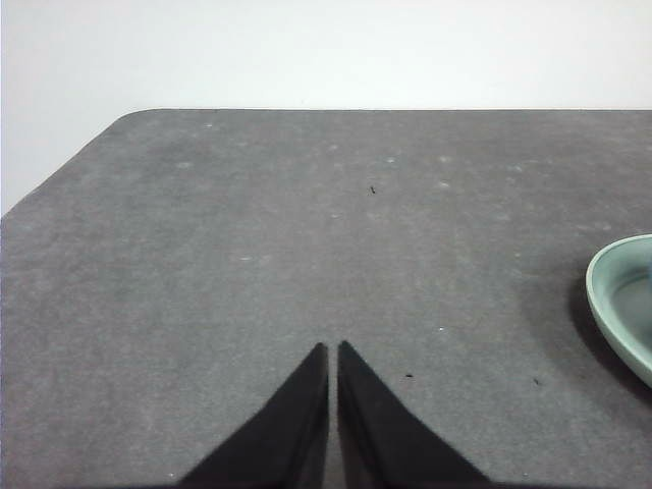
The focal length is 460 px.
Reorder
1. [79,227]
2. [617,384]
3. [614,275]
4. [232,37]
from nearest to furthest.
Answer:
[617,384], [614,275], [79,227], [232,37]

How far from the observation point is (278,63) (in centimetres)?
64.7

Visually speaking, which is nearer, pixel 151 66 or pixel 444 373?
pixel 444 373

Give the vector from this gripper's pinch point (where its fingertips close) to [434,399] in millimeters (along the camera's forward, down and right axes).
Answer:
(132, 56, 54)

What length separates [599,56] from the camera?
25.49 inches

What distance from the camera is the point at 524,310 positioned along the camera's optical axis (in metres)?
0.318

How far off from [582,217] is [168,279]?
1.190 ft

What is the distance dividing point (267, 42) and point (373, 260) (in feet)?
1.344

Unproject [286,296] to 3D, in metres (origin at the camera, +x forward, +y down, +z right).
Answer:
(0.328, 0.037, -0.033)

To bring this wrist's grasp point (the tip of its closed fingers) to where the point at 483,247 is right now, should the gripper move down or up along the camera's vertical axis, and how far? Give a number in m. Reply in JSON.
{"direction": "up", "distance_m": 0.028}

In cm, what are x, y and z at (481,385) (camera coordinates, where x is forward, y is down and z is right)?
(26.4, 8.0, 8.4)

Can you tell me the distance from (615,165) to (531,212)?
172 mm

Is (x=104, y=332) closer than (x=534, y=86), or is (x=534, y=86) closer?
(x=104, y=332)

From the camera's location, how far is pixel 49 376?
0.875ft

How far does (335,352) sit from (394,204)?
201 mm

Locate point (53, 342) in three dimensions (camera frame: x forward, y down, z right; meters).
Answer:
(0.288, 0.061, -0.174)

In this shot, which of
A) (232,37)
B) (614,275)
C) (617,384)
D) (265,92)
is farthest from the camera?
(265,92)

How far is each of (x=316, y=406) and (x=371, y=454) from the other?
2.1 centimetres

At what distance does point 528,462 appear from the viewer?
0.225 meters

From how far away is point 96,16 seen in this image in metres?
0.611

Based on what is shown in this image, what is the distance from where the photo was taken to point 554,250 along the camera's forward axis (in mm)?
380

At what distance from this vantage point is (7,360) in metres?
0.277

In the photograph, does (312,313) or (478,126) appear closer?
(312,313)

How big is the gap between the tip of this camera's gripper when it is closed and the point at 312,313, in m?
0.192

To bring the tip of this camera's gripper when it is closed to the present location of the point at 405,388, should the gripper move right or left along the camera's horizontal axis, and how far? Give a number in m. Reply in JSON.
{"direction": "right", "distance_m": 0.040}

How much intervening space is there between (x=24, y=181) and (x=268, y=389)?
2.205 feet

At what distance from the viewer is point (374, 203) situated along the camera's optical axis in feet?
1.465
